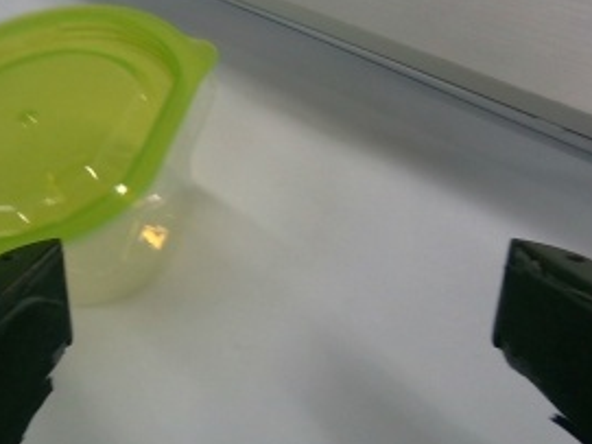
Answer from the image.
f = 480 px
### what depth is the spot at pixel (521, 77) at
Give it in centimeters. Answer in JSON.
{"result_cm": 19.0}

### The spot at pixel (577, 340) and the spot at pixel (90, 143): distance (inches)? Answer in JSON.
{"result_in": 5.6}

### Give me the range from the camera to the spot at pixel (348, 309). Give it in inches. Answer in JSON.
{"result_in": 6.3}

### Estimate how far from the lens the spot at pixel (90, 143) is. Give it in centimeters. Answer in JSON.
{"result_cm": 15.4}

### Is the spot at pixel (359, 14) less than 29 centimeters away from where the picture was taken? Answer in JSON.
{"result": true}

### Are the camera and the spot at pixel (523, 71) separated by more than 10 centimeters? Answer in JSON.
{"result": true}

